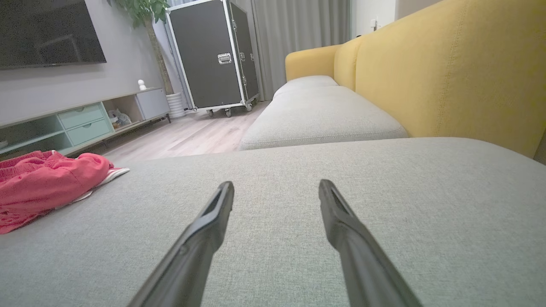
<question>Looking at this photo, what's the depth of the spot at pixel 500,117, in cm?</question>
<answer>Roughly 50.7 cm.</answer>
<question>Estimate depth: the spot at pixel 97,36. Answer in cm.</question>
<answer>226.6 cm, roughly.</answer>
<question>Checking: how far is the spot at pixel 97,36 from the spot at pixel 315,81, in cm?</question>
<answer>approx 250.2 cm</answer>
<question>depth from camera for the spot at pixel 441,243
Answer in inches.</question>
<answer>That's 8.0 in.</answer>
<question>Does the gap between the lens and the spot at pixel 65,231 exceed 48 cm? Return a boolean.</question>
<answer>False</answer>
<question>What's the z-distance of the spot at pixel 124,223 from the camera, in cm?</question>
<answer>Close to 29.8 cm.</answer>
